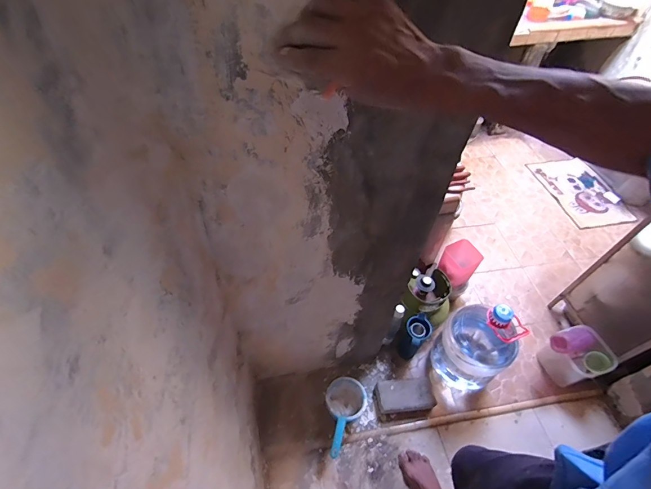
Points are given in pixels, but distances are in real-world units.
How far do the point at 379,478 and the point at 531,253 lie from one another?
4.240 feet

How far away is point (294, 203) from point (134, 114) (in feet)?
1.000

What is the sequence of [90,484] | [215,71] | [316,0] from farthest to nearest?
[215,71] → [316,0] → [90,484]

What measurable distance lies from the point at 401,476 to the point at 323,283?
82.3cm

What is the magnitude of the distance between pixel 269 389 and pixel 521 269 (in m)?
1.339

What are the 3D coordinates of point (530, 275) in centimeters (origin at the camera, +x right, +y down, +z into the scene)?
(102.5, 15.6, 171.9)

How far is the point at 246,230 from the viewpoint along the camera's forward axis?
2.175ft

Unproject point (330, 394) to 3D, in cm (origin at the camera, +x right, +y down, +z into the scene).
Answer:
(1.8, 56.0, 128.9)

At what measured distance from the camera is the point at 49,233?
22.9cm

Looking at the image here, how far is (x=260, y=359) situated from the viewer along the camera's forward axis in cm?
115.2

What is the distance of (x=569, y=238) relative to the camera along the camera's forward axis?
6.256 ft

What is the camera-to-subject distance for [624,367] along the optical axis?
130.7cm

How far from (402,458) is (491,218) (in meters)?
1.338

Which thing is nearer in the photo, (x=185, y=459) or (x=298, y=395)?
(x=185, y=459)

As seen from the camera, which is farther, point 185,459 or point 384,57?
point 185,459

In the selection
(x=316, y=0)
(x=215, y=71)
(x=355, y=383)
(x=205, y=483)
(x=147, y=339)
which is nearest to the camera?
(x=316, y=0)

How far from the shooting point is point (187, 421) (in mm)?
470

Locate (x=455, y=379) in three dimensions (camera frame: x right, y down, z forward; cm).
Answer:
(51.6, 53.6, 136.1)

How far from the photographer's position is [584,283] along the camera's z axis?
1447 mm

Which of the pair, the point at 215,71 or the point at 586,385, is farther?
the point at 586,385

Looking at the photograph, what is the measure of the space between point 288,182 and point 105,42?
31.3cm

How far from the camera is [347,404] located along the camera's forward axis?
4.304 feet

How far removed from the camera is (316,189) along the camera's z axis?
61.6 cm
